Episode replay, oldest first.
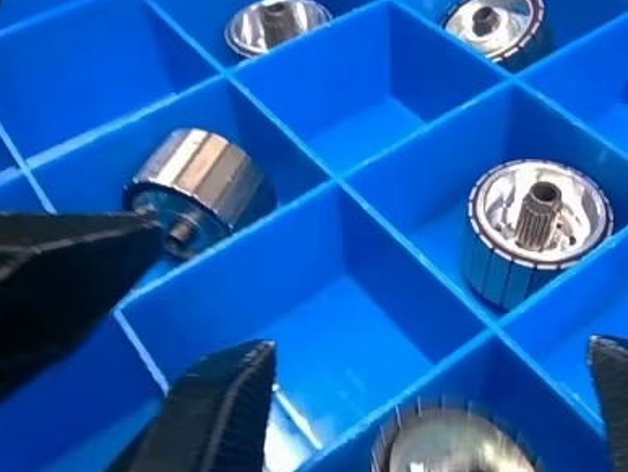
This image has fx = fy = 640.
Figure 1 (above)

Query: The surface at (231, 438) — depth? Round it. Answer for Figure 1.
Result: 8 cm
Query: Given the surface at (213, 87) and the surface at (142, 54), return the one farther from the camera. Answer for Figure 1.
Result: The surface at (142, 54)
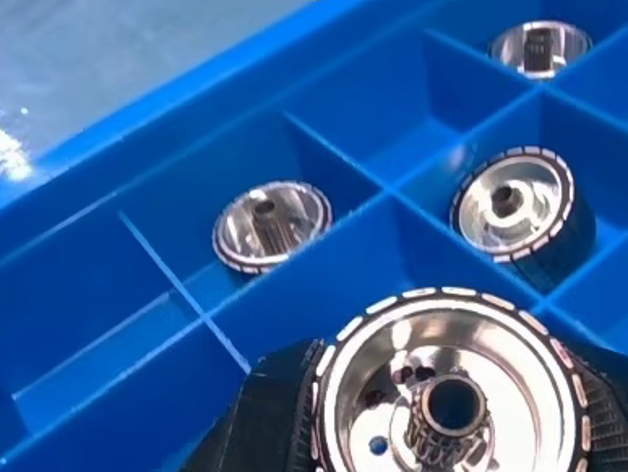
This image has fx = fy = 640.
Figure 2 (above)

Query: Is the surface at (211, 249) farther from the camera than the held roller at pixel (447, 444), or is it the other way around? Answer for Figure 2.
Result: The surface at (211, 249)
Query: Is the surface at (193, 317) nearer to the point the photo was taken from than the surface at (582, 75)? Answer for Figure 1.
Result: Yep
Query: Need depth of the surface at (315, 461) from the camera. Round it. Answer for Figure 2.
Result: 8 cm
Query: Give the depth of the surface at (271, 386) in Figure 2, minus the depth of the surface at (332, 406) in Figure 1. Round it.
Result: -7 cm
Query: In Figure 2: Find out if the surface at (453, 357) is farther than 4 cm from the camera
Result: Yep
